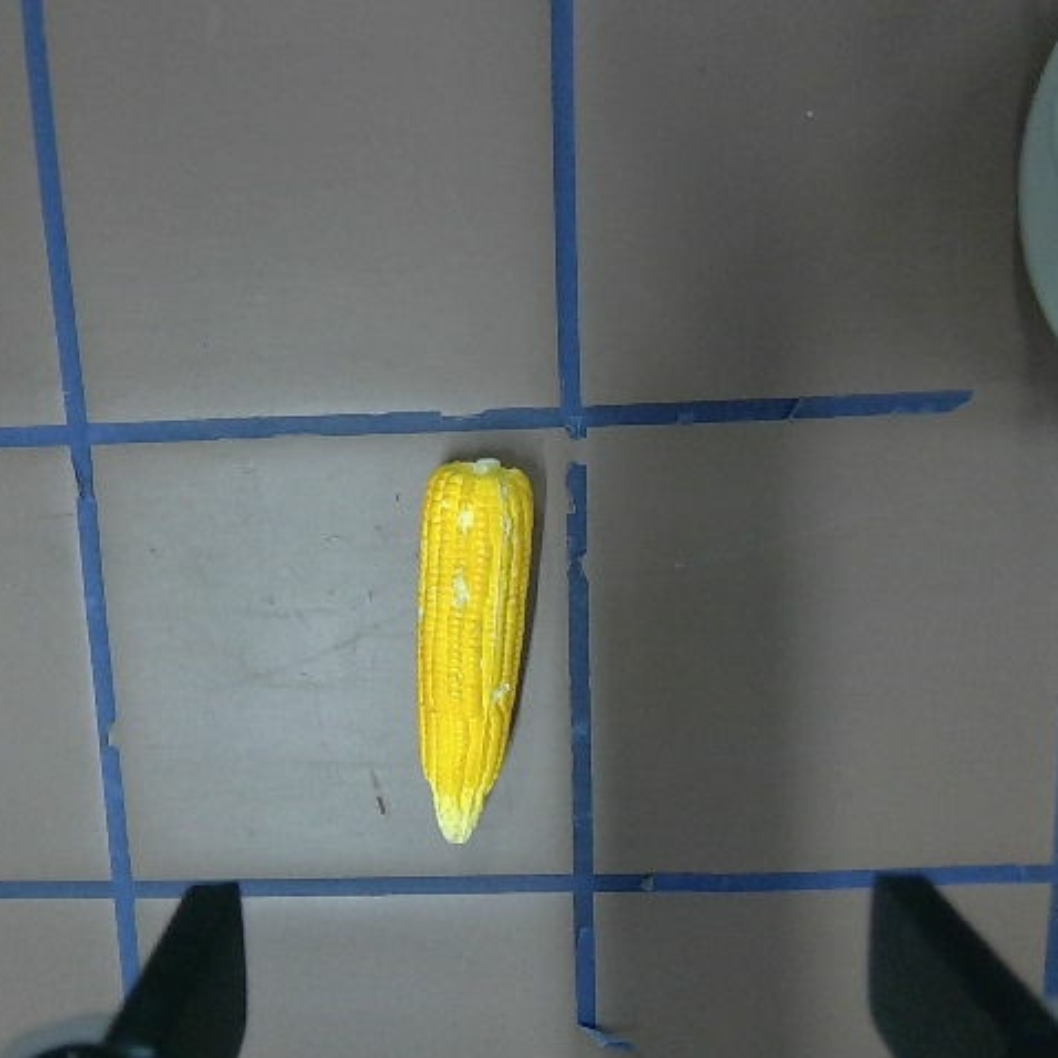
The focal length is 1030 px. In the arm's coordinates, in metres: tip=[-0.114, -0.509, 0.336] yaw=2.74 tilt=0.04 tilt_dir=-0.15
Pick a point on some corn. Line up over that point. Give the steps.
Corn: at (474, 558)
Spot straight below the gripper: (525, 581)
Gap right in the picture: about -0.022 m
Gap up in the picture: about 0.013 m
Picture right, in the arm's axes = (cos(yaw), sin(yaw)) = (cos(2.74), sin(2.74)) = (-0.920, 0.391)
Picture up, in the arm's axes = (-sin(yaw), cos(yaw)) = (-0.391, -0.920)
Move = gap right * picture right + gap up * picture up = -0.022 * (-0.920, 0.391) + 0.013 * (-0.391, -0.920) = (0.015, -0.021) m
Target = tip + move = (-0.114, -0.509) + (0.015, -0.021) = (-0.099, -0.530) m
Length of the move = sqrt(0.015^2 + (-0.021)^2) = 0.026 m
Lined up before moving (within 0.02 m)? 0.026 >= 0.02, so no
